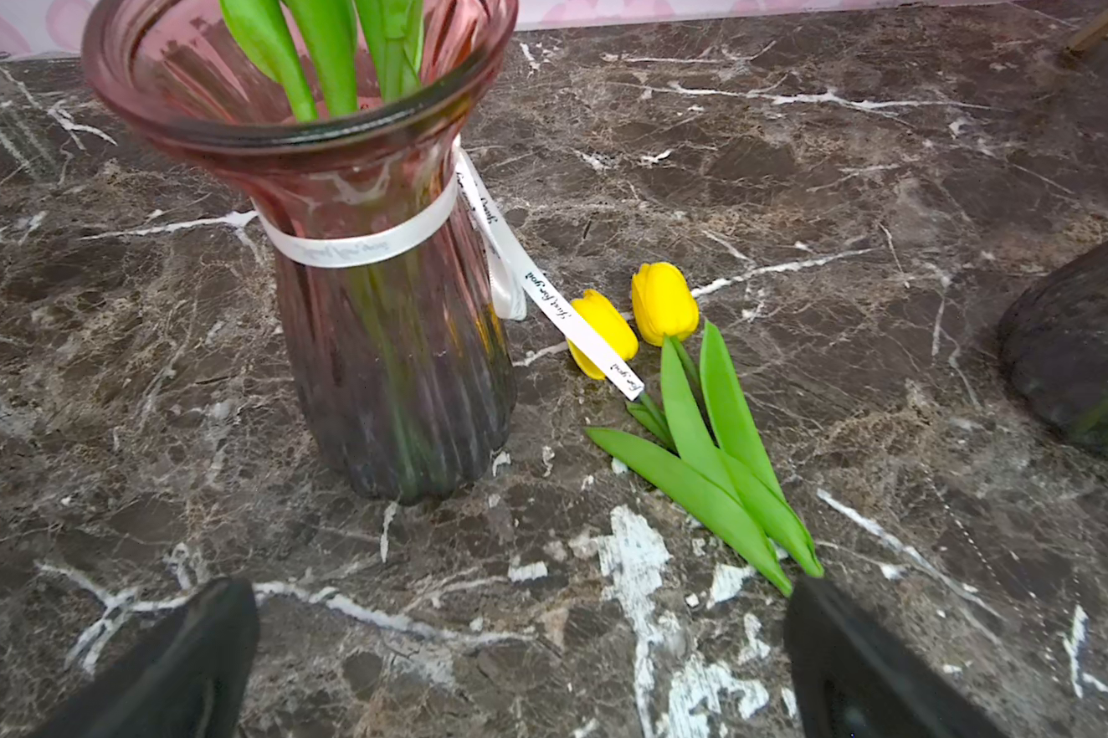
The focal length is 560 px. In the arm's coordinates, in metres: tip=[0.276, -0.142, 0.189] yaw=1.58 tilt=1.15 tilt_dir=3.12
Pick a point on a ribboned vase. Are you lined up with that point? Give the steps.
Ribboned vase: at (393, 345)
Where the gripper would land if it went straight down: (487, 703)
Offset right in the image ~ -0.038 m
Offset up in the image ~ 0.082 m
Image right, in the arm's axes = (cos(yaw), sin(yaw)) = (cos(1.58), sin(1.58)) = (-0.009, 1.000)
Image up, in the arm's axes = (-sin(yaw), cos(yaw)) = (-1.000, -0.009)
Move = offset right * image right + offset up * image up = -0.038 * (-0.009, 1.000) + 0.082 * (-1.000, -0.009) = (-0.082, -0.039) m
Target = tip + move = (0.276, -0.142) + (-0.082, -0.039) = (0.194, -0.181) m
Length of the move = sqrt((-0.082)**2 + (-0.039)**2) = 0.091 m
Lined up (within 0.02 m)? 0.091 >= 0.02, so no
